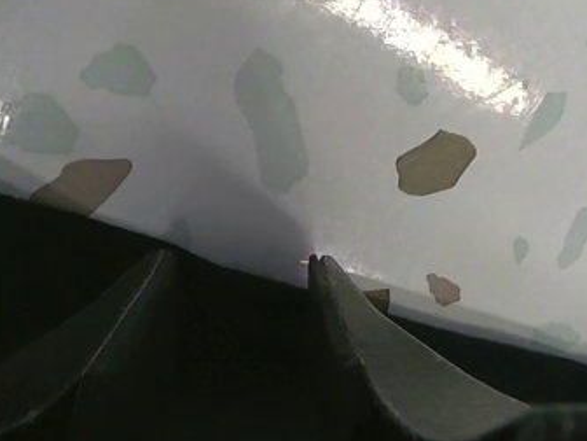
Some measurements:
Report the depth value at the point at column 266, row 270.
15.9 cm
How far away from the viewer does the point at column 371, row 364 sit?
8.8 cm
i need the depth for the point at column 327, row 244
15.8 cm
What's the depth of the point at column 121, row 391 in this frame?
9.9 cm
